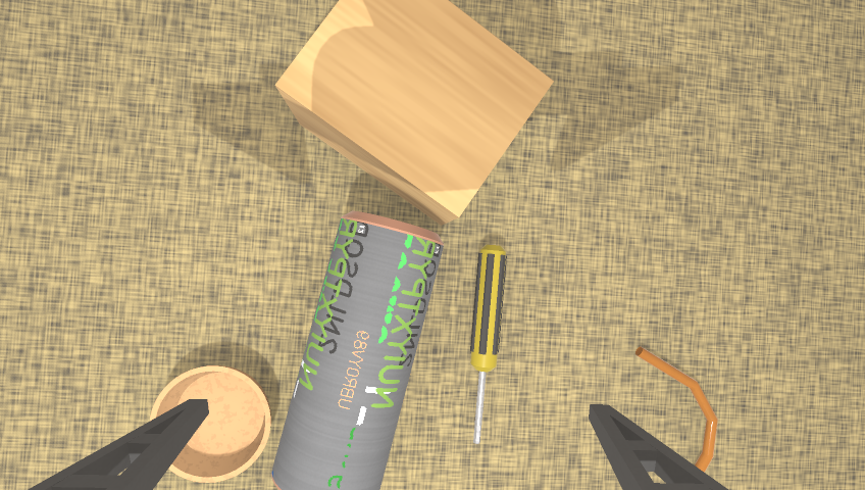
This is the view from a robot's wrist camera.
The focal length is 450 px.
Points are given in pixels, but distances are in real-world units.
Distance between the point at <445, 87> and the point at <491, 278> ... 10.2 cm
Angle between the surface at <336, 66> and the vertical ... 90 degrees
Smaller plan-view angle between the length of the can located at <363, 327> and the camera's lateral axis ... 75 degrees
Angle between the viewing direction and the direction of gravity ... 7 degrees
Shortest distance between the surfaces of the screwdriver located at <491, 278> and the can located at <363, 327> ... 2.6 cm
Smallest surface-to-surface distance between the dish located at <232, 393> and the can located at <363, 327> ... 0.8 cm
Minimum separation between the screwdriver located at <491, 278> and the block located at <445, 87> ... 2.5 cm
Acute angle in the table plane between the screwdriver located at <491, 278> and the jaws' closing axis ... 85 degrees
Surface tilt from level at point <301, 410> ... 47 degrees
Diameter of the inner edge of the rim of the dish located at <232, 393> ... 5.2 cm
